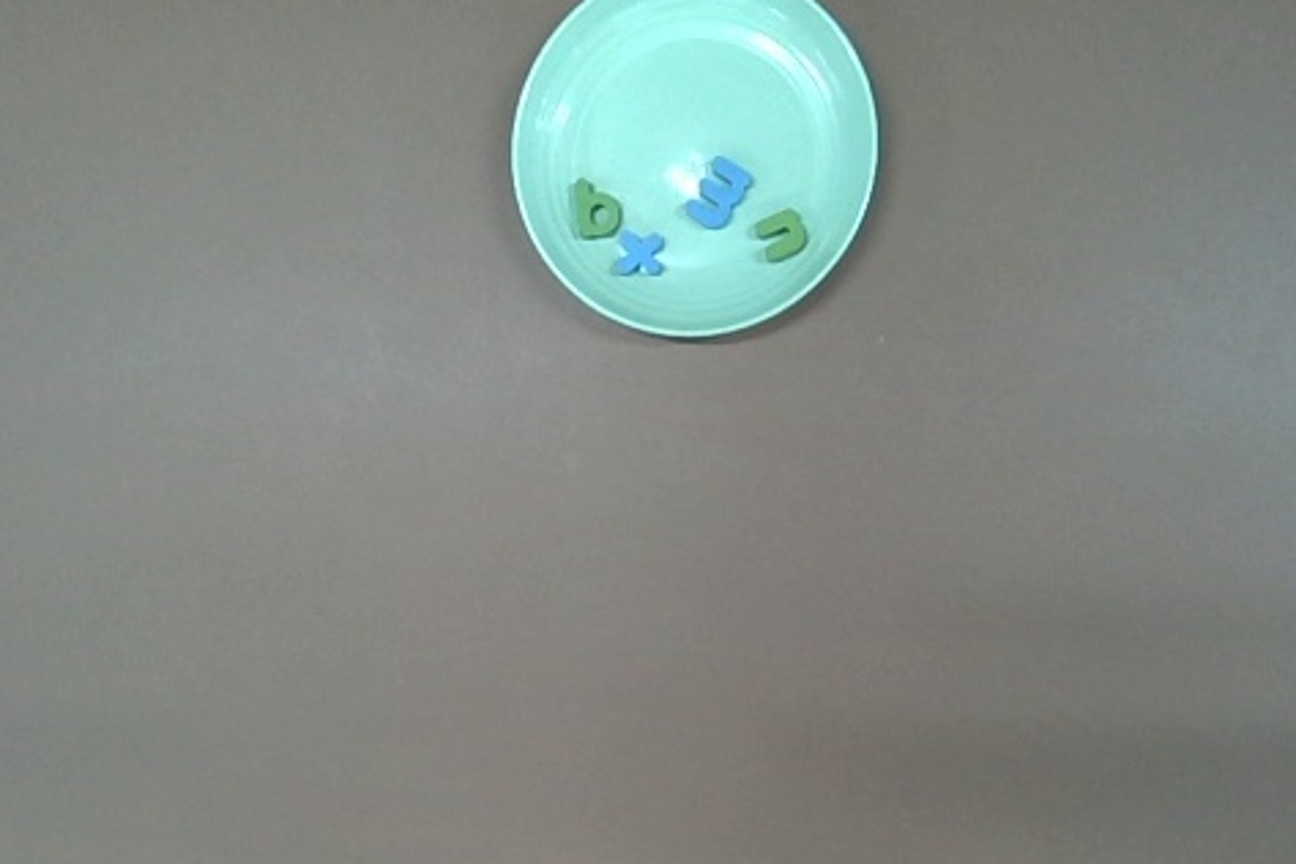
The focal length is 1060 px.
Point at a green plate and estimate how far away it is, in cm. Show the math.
Position in the image: (698, 116)
Opposite edges: (512, 147), (876, 147)
Span in pixels = 876 - 512 = 364 px
Actual span ≈ 19.9 cm
Depth = focal length · actual span / span in pixels = 1060 · 19.9 / 364 = 58.0 cm
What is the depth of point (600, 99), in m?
0.595
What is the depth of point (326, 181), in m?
0.618
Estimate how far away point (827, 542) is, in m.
0.616
